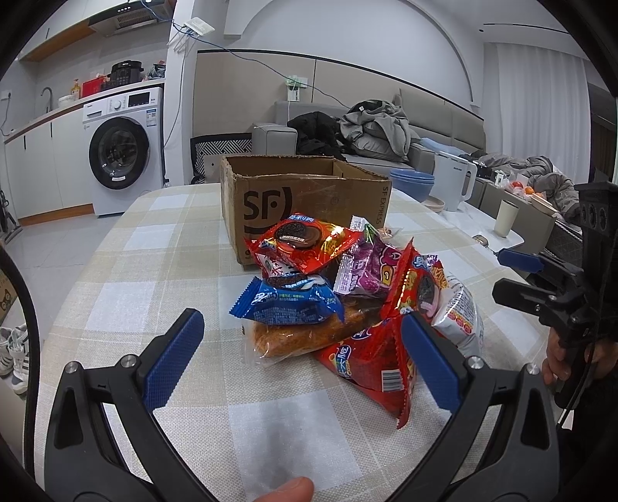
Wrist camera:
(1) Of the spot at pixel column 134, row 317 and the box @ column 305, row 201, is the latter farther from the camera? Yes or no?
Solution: Yes
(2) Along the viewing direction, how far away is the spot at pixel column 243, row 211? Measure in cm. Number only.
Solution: 29.2
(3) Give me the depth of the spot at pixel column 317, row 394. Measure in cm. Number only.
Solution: 16.9
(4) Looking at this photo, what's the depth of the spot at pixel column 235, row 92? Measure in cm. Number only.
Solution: 224.9
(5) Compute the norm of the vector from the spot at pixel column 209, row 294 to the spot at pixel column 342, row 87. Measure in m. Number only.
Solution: 3.183
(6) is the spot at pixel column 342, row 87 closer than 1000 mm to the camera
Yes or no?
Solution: No
